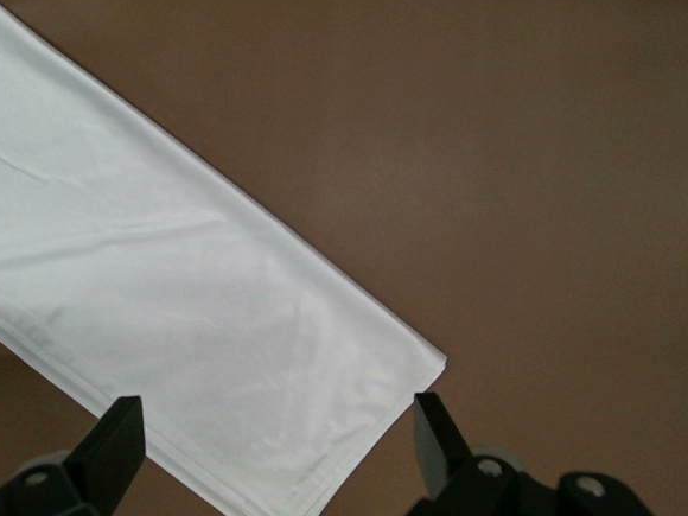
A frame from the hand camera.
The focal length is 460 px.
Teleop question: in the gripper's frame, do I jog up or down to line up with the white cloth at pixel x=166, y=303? down
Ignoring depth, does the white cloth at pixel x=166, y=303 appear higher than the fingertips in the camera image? yes
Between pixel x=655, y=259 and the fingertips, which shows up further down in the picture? the fingertips
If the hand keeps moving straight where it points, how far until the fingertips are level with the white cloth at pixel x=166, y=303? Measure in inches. ~12.8 inches
